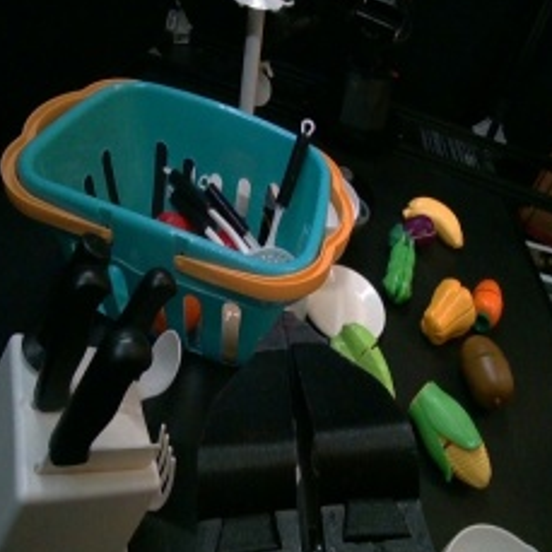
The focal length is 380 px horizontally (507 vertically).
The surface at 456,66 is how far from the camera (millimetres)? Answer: About 872 millimetres.
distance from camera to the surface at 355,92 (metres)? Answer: About 0.727 metres.
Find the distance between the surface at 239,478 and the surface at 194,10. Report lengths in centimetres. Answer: About 99.9 centimetres.
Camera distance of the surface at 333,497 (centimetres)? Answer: About 6.6 centimetres.
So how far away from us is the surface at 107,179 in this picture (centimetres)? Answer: About 41.6 centimetres.
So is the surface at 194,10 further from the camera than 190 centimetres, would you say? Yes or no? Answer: No.
